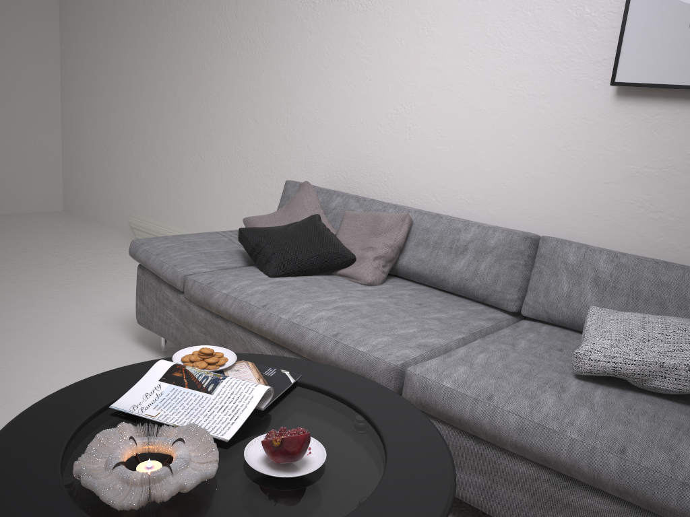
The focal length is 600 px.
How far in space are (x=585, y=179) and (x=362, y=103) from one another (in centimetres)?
128

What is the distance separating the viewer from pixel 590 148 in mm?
2473

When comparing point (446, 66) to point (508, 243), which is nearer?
point (508, 243)

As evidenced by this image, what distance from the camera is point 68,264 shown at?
393 centimetres

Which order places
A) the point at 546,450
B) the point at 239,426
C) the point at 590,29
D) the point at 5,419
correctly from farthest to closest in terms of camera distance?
the point at 590,29 > the point at 5,419 > the point at 546,450 > the point at 239,426

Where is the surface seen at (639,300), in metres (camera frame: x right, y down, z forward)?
(0.94, 0.14, 2.08)

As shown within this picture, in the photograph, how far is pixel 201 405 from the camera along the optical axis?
135cm

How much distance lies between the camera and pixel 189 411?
1337 millimetres

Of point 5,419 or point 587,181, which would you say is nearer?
point 5,419

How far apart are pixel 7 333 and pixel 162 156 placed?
202 centimetres

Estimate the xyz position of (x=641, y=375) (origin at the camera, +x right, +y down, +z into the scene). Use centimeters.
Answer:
(75, 32, 165)

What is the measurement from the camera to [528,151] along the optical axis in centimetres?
264

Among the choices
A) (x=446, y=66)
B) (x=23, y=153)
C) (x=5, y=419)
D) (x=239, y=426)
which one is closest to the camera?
(x=239, y=426)

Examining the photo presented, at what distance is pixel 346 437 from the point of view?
4.37 feet

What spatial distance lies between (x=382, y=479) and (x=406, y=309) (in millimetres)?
1100

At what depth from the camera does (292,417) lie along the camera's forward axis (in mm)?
1396

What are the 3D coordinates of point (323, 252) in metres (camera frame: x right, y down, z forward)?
(-0.19, -0.03, 2.54)

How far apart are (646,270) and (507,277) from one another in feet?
1.66

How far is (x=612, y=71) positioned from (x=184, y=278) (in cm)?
188

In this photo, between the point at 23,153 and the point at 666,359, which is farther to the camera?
the point at 23,153

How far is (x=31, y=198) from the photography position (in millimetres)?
5358

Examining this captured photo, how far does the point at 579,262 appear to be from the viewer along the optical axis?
7.31 feet

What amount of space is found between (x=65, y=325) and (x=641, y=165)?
272 centimetres
